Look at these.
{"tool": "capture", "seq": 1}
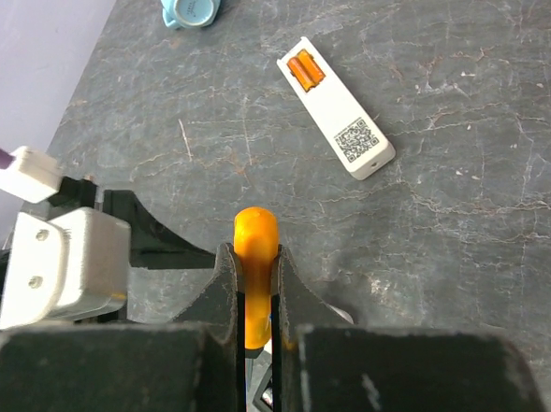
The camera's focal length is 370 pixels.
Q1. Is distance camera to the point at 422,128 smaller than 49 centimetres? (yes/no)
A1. yes

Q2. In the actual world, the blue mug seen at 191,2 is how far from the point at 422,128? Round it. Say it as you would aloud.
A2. thirty-one centimetres

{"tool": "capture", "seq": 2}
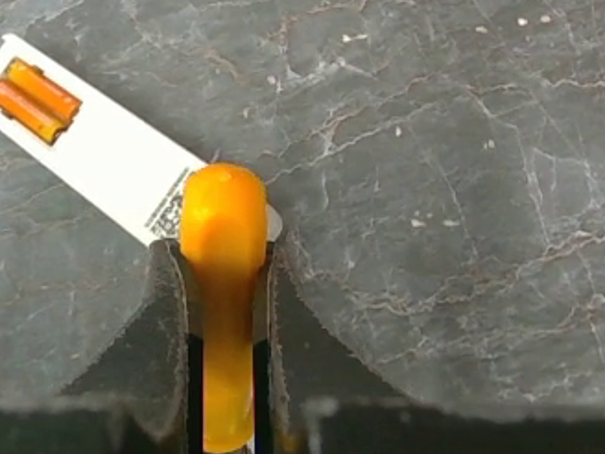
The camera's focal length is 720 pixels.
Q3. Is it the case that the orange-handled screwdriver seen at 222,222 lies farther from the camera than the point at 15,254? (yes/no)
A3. no

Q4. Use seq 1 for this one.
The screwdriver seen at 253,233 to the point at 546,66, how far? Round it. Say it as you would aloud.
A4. twenty-three centimetres

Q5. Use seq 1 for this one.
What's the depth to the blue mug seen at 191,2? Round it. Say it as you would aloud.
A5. forty-two centimetres

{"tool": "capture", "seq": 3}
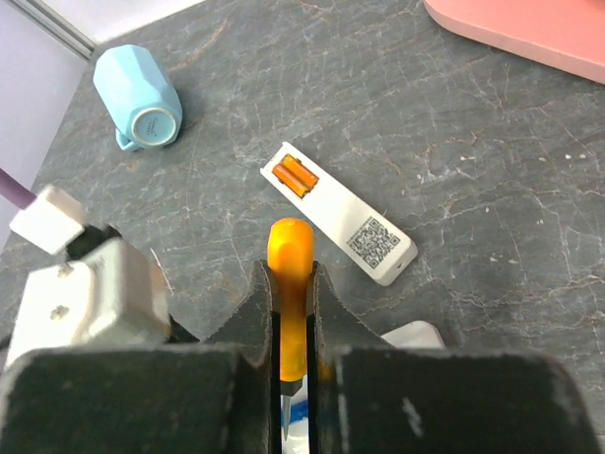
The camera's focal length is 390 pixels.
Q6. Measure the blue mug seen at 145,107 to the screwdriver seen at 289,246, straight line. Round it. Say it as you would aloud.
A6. thirty-four centimetres

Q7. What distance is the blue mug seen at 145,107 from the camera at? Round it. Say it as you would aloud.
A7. thirty-nine centimetres

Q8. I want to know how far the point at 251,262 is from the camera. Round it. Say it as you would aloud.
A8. thirty-two centimetres

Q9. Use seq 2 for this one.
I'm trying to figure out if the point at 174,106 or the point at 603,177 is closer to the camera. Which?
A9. the point at 603,177

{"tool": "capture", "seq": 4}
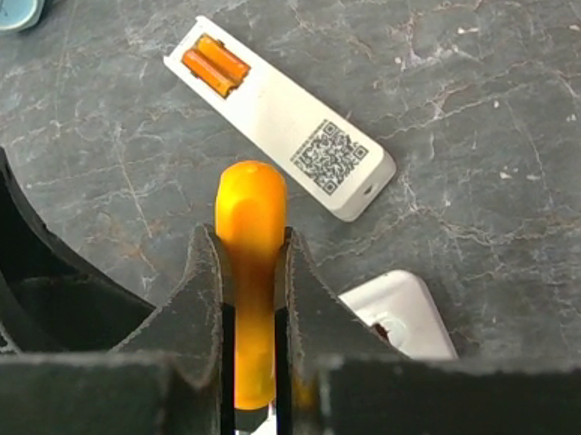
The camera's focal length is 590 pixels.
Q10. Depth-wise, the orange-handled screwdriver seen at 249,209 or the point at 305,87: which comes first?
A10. the orange-handled screwdriver seen at 249,209

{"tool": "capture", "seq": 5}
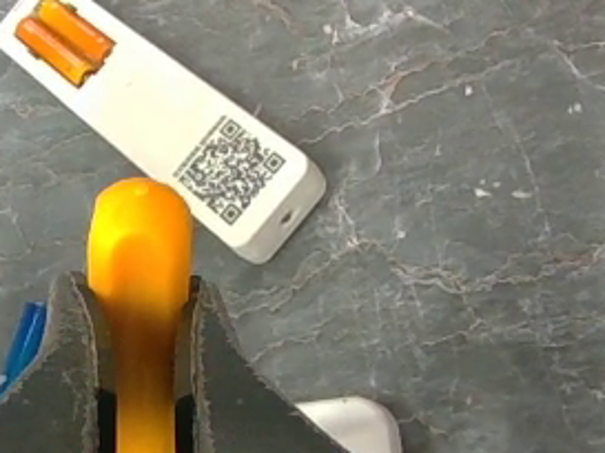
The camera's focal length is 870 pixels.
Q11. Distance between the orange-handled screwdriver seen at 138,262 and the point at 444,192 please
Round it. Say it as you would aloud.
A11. fifteen centimetres

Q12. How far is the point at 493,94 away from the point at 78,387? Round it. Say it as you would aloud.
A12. nineteen centimetres

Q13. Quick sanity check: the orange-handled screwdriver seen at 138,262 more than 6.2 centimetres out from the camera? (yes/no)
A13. yes

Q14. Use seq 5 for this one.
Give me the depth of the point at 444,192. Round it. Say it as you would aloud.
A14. twenty-six centimetres

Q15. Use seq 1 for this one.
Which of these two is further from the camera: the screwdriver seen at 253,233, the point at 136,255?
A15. the point at 136,255

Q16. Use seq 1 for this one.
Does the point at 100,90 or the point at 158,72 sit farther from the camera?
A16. the point at 100,90

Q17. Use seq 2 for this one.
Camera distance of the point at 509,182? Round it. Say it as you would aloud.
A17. twenty-three centimetres

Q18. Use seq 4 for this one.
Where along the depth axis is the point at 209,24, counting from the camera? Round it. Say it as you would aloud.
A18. thirty-two centimetres

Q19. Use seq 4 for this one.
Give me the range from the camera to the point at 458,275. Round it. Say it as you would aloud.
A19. twenty-four centimetres

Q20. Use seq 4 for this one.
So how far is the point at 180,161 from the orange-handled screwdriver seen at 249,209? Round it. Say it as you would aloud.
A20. twenty centimetres

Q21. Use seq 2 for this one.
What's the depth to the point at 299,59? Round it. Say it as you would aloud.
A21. twenty-seven centimetres

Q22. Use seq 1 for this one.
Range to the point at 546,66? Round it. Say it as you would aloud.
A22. twenty-three centimetres

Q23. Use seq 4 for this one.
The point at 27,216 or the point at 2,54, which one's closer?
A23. the point at 27,216

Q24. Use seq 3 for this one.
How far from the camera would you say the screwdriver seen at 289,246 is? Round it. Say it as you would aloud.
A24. thirteen centimetres

